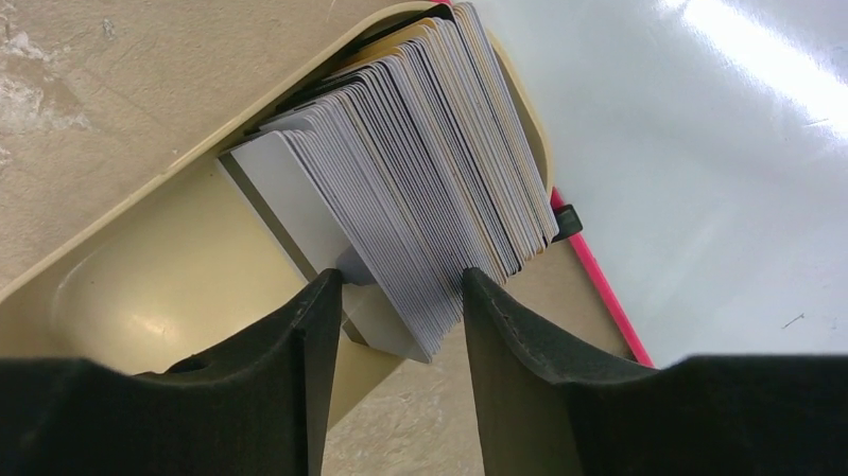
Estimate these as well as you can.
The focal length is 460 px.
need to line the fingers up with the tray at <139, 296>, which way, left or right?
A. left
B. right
A
